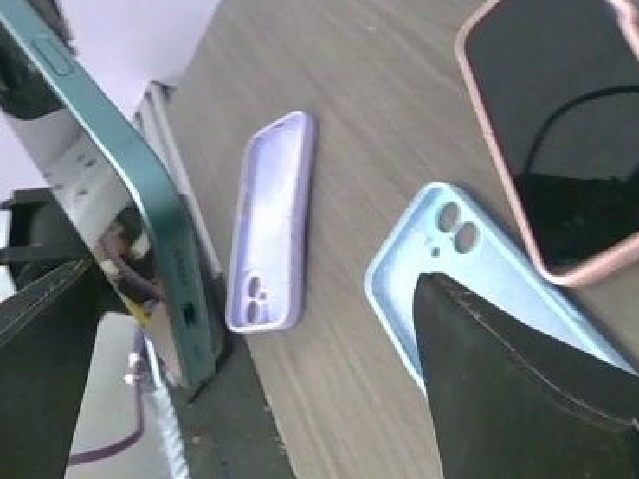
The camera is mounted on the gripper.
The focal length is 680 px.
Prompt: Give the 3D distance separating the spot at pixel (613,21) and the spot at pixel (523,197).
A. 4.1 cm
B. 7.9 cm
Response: B

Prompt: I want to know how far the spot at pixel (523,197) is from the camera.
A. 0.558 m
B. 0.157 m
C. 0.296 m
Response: C

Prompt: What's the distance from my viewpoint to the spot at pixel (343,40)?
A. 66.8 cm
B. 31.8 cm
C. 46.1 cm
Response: C

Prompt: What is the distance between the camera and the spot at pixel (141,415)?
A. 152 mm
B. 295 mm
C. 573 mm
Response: C

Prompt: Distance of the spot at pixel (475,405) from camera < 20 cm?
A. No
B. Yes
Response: B

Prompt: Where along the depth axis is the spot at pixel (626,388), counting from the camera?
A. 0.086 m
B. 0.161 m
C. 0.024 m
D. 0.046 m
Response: A

